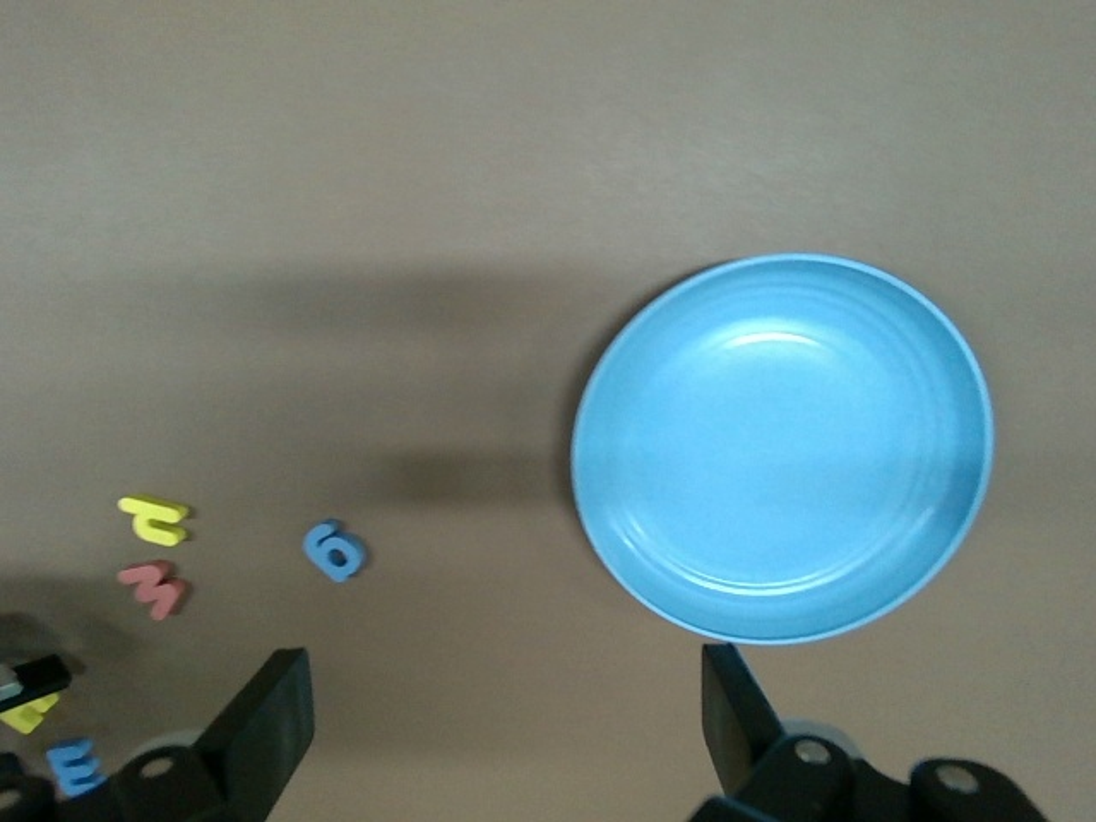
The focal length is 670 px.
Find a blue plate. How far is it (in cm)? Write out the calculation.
Location: (781, 449)
Edge pixels: (572, 448), (990, 448)
Span in the image = 990 - 572 = 418 px
Actual span ≈ 19.6 cm
Distance = focal length * actual span / span in the image = 670 * 19.6 / 418 = 31.4 cm
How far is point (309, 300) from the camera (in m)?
0.334
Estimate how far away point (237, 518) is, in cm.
36.7
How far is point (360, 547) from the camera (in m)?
0.365
